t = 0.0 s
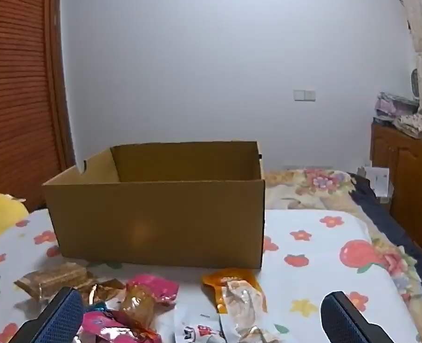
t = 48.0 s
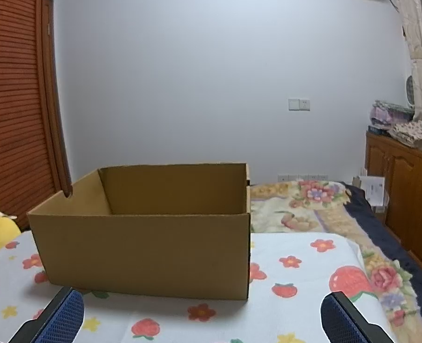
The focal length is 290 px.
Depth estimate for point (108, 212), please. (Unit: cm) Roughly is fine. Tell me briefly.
Roughly 56 centimeters from the viewpoint.

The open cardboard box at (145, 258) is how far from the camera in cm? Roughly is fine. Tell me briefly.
About 33 centimeters from the camera.

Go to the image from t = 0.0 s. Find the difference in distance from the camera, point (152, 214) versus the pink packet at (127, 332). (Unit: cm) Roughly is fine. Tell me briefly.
Looks like 12 centimeters.

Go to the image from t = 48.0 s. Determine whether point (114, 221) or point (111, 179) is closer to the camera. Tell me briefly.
Should be point (114, 221).

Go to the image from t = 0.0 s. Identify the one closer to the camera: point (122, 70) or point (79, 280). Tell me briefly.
Point (79, 280) is closest.

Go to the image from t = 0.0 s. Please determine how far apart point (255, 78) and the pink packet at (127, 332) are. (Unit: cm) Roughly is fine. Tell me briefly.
I get 209 centimeters.

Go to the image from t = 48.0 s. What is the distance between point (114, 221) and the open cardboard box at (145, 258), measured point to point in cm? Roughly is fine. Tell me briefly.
They're about 6 centimeters apart.

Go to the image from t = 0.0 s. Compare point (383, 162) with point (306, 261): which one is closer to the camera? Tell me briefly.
Point (306, 261), I think.

